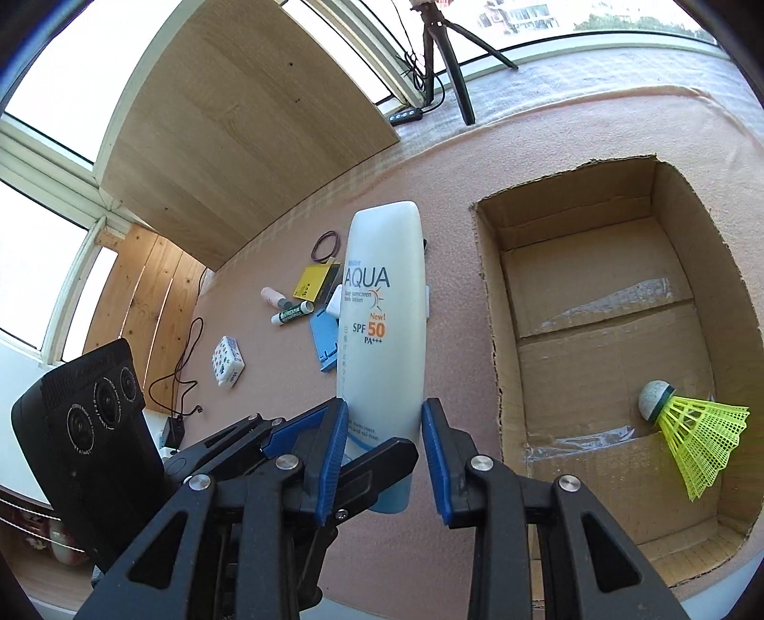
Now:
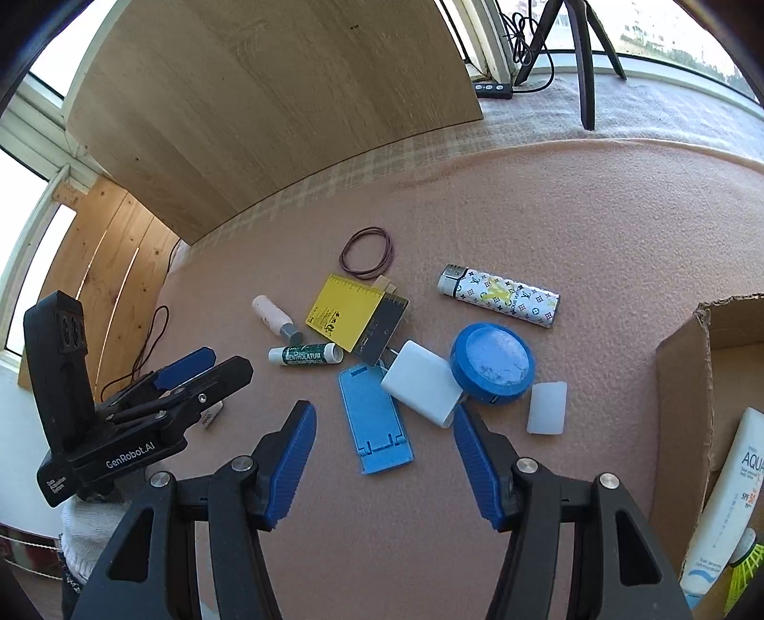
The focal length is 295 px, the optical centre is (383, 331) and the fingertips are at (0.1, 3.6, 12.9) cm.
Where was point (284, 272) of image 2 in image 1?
[280, 272]
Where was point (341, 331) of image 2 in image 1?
[310, 293]
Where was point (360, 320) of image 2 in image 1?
[319, 283]
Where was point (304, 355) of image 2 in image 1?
[290, 312]
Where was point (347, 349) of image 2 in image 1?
[313, 301]
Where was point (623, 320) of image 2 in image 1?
[471, 242]
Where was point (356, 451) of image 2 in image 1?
[319, 360]
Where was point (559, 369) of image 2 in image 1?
[427, 282]
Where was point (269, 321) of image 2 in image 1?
[271, 300]
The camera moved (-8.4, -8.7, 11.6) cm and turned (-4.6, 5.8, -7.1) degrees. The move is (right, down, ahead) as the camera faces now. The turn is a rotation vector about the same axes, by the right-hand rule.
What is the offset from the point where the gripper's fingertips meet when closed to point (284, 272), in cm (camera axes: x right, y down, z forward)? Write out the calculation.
Same point in image 1: (280, 272)
Lens distortion: too large to triangulate
Depth by eye: about 29.3 cm
Right of the camera: about -10.4 cm
Down from the camera: about -6.2 cm
Offset = (right, down, depth) - fingertips = (-10.4, -6.2, 29.3) - (0.1, 3.6, 12.9) = (-10.5, -9.8, 16.4) cm
If I closed now, would that point be between the fingertips? no
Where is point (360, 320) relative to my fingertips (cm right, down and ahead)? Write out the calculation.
Same point in image 1: (319, 283)
Lens distortion: small
With the camera's turn undone = (319, 283) rotated by (4.6, -5.8, 7.1) degrees = (294, 247)
Disparity in y = 247 - 320 = -73 px
Pixels from centre = 247 - 331 = -84 px
Depth = (focal length * move down - pixels from centre * move ahead) / disparity = (295 * (-8.7) - (-84) * 11.6) / (-73) = (-2566.5 - (-974.4)) / (-73) = -1592.1 / (-73) = 21.8 cm
Right of the camera = (x - centre x) * depth / focal length = (360 - 383) * 21.8 / 295 = -1.7 cm
Down from the camera = (y - centre y) * depth / focal length = (320 - 331) * 21.8 / 295 = -0.8 cm
Offset = (right, down, depth) - fingertips = (-1.7, -0.8, 21.8) - (0.1, 3.6, 12.9) = (-1.8, -4.4, 8.9) cm
If I closed now, would that point be between the fingertips? no
